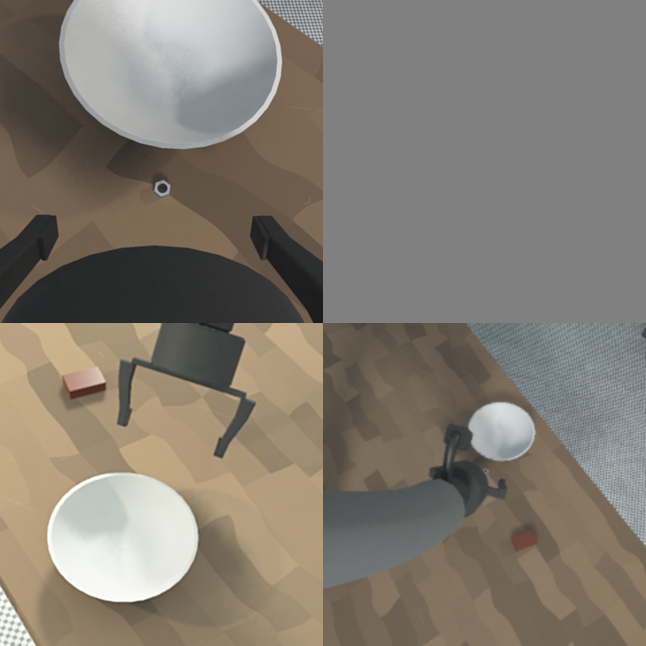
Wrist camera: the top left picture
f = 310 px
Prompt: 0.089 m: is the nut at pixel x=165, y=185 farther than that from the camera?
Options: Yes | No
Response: Yes

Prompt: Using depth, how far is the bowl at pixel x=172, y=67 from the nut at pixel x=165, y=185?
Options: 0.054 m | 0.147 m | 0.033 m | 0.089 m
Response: 0.089 m

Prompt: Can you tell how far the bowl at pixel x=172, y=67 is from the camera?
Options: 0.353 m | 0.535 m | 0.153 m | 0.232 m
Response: 0.232 m

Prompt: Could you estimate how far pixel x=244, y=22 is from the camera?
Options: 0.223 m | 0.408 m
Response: 0.223 m

